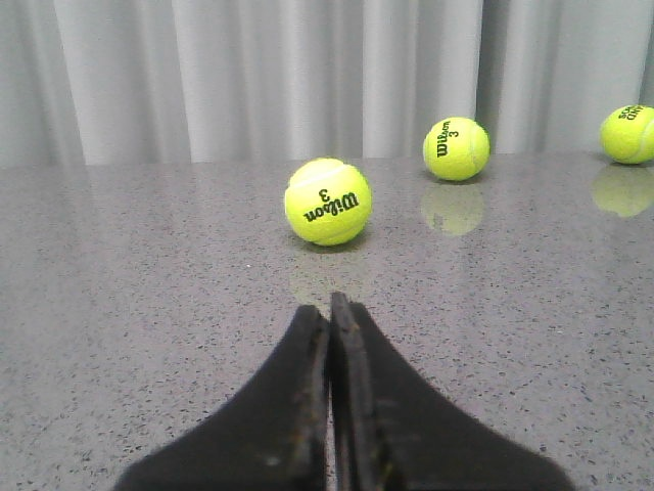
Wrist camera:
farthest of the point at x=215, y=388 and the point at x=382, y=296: the point at x=382, y=296
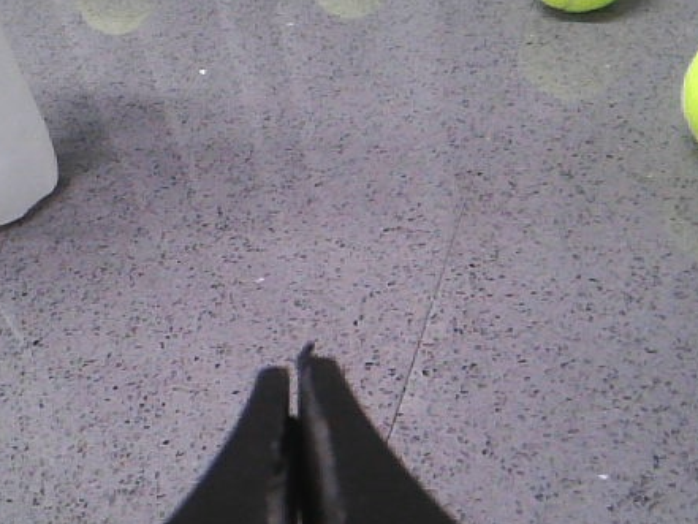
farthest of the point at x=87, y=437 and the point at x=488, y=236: the point at x=488, y=236
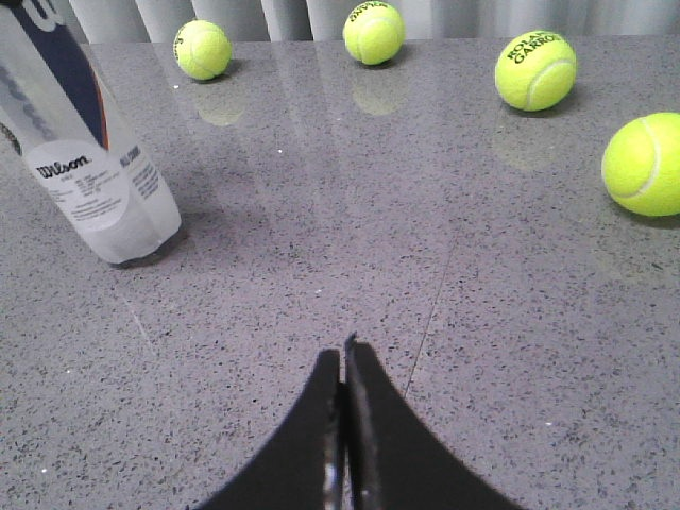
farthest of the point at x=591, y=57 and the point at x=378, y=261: the point at x=591, y=57
